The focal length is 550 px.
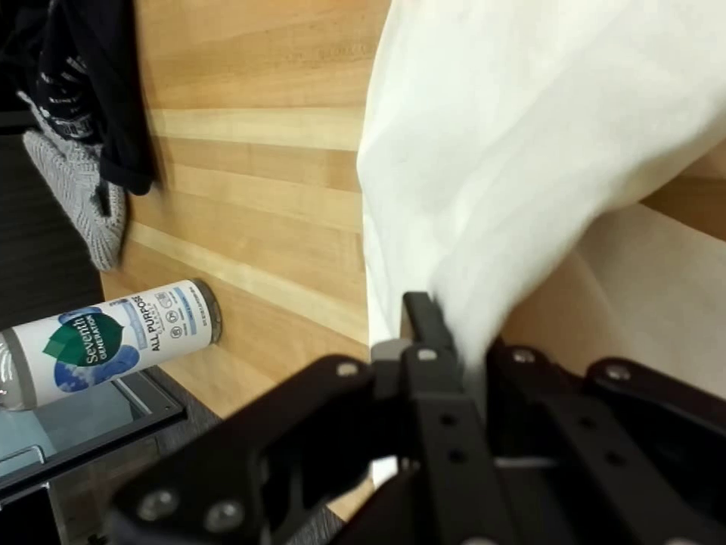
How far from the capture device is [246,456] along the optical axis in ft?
0.300

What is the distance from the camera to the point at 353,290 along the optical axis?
0.384 meters

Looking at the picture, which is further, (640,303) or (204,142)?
(204,142)

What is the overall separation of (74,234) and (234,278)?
642 millimetres

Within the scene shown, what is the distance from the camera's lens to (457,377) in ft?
0.392

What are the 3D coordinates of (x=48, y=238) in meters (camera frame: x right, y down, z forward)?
(-0.561, -0.060, 0.969)

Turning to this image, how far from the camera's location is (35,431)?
311.7cm

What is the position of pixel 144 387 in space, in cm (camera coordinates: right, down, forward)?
(-136.2, 71.5, 341.5)

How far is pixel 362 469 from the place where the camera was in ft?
0.401

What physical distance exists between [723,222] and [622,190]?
0.344ft

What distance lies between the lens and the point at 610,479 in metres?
0.082

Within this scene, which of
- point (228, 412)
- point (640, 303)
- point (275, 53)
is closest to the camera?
point (640, 303)

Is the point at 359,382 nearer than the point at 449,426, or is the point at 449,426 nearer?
the point at 449,426

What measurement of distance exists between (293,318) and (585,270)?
27.5cm

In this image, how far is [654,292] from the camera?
21.3 cm

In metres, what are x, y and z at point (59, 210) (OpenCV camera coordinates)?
(-0.545, -0.112, 0.977)

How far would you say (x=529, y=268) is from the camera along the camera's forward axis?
0.133m

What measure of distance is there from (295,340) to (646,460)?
38.5cm

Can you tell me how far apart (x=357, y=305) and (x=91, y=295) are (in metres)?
0.818

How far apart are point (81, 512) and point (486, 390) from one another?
3.997 m

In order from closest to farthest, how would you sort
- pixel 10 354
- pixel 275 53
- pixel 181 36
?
pixel 275 53
pixel 10 354
pixel 181 36

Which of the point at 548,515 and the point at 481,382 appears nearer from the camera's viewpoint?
the point at 548,515

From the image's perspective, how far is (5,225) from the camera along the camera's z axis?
923 mm
